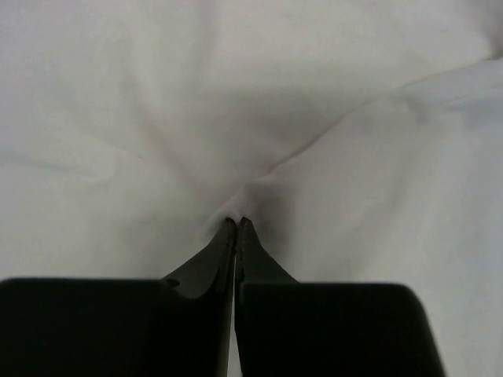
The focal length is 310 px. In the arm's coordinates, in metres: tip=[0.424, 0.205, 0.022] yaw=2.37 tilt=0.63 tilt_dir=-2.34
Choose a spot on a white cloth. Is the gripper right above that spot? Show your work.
White cloth: at (238, 212)
Going straight down, the gripper lands at: (239, 224)
Offset right in the image ≈ -0.001 m
Offset up in the image ≈ 0.006 m
Image right, in the arm's axes = (cos(yaw), sin(yaw)) = (cos(2.37), sin(2.37)) = (-0.717, 0.697)
Image up, in the arm's axes = (-sin(yaw), cos(yaw)) = (-0.697, -0.717)
Move = offset right × image right + offset up × image up = -0.001 × (-0.717, 0.697) + 0.006 × (-0.697, -0.717) = (-0.003, -0.005) m
Goal = tip + move = (0.424, 0.205) + (-0.003, -0.005) = (0.421, 0.200) m
Distance to move = √((-0.003)² + (-0.005)²) = 0.006 m
Lined up (within 0.02 m)? 0.006 < 0.02, so yes
